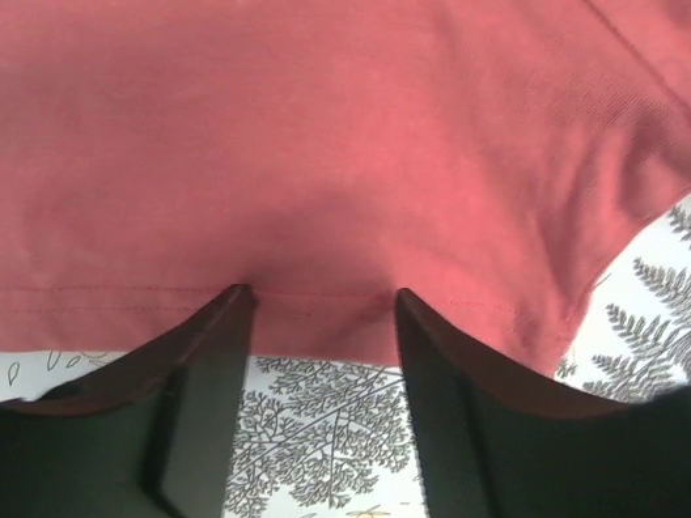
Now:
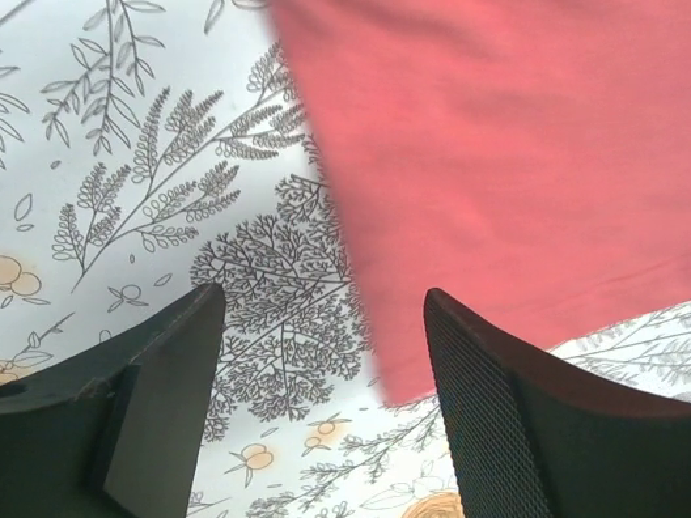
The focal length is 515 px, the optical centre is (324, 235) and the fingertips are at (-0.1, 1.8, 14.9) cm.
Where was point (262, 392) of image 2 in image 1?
[306, 476]
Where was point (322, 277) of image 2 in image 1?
[386, 368]
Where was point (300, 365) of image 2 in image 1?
[349, 453]
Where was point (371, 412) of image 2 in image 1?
[411, 507]
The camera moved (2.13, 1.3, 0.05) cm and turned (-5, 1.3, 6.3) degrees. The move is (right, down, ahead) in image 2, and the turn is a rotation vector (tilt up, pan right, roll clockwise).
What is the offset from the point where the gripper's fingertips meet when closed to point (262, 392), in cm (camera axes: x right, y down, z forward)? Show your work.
In image 1: (306, 476)
Lens distortion: small
With the camera's turn undone = (306, 476) rotated by (5, -1.3, -6.3) degrees = (318, 425)
Disparity in x = 318 - 262 = 56 px
Pixels from centre = 318 - 324 = -6 px
Depth = (focal length × move right - pixels from centre × move ahead) / disparity = (515 × 2.13 - (-6) × 0.05) / 56 = (1096.95 - (-0.3)) / 56 = 1097.25 / 56 = 19.6 cm
Right of the camera = (x - centre x) × depth / focal length = (262 - 324) × 19.6 / 515 = -2.4 cm
Down from the camera = (y - centre y) × depth / focal length = (392 - 235) × 19.6 / 515 = 6.0 cm
From the fingertips = (right, down, depth) - fingertips = (-2.4, 6.0, 19.6) - (-0.1, 1.8, 14.9) = (-2.3, 4.2, 4.7) cm
If I closed now, would that point be between the fingertips? no
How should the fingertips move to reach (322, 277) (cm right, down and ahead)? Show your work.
In image 1: (386, 368)
Lens distortion: small
With the camera's turn undone = (386, 368) rotated by (5, -1.3, -6.3) degrees = (385, 314)
Disparity in x = 385 - 322 = 63 px
Pixels from centre = 385 - 324 = 61 px
Depth = (focal length × move right - pixels from centre × move ahead) / disparity = (515 × 2.13 - 61 × 0.05) / 63 = (1096.95 - 3.05) / 63 = 1093.9 / 63 = 17.4 cm
Right of the camera = (x - centre x) × depth / focal length = (322 - 324) × 17.4 / 515 = -0.1 cm
Down from the camera = (y - centre y) × depth / focal length = (277 - 235) × 17.4 / 515 = 1.4 cm
From the fingertips = (right, down, depth) - fingertips = (-0.1, 1.4, 17.4) - (-0.1, 1.8, 14.9) = (0.0, -0.4, 2.5) cm
If I closed now, would that point be between the fingertips? no
